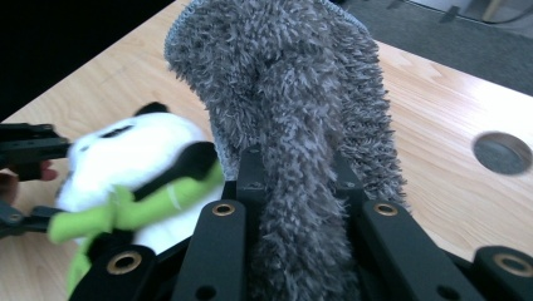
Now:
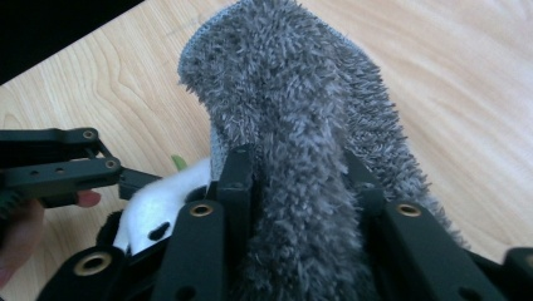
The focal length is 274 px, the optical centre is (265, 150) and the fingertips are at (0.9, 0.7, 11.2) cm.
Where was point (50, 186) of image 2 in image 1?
[25, 153]
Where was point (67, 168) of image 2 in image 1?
[35, 142]
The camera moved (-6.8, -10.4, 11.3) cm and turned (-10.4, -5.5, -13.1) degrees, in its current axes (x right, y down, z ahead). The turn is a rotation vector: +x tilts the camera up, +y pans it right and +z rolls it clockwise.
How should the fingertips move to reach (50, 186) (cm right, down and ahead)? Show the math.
In image 1: (25, 153)
Lens distortion: small
Corrected for the turn = (25, 153) rotated by (10.4, 5.5, 13.1) degrees = (72, 55)
Disparity in y = 55 - 186 = -131 px
Pixels from centre = 55 - 150 = -95 px
Depth = (focal length × move down - pixels from centre × move ahead) / disparity = (274 × (-10.4) - (-95) × 11.3) / (-131) = (-2849.6 - (-1073.5)) / (-131) = -1776.1 / (-131) = 13.6 cm
Right of the camera = (x - centre x) × depth / focal length = (50 - 265) × 13.6 / 274 = -10.7 cm
Down from the camera = (y - centre y) × depth / focal length = (186 - 150) × 13.6 / 274 = 1.8 cm
From the fingertips = (right, down, depth) - fingertips = (-10.7, 1.8, 13.6) - (0.9, 0.7, 11.2) = (-11.6, 1.1, 2.4) cm
If I closed now, would that point be between the fingertips? no
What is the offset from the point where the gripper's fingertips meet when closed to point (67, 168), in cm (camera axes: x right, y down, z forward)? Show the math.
In image 1: (35, 142)
Lens distortion: small
Corrected for the turn = (35, 142) rotated by (10.4, 5.5, 13.1) degrees = (82, 46)
Disparity in y = 46 - 168 = -122 px
Pixels from centre = 46 - 150 = -104 px
Depth = (focal length × move down - pixels from centre × move ahead) / disparity = (274 × (-10.4) - (-104) × 11.3) / (-122) = (-2849.6 - (-1175.2)) / (-122) = -1674.4 / (-122) = 13.7 cm
Right of the camera = (x - centre x) × depth / focal length = (67 - 265) × 13.7 / 274 = -9.9 cm
Down from the camera = (y - centre y) × depth / focal length = (168 - 150) × 13.7 / 274 = 0.9 cm
From the fingertips = (right, down, depth) - fingertips = (-9.9, 0.9, 13.7) - (0.9, 0.7, 11.2) = (-10.8, 0.2, 2.5) cm
If I closed now, would that point be between the fingertips? no
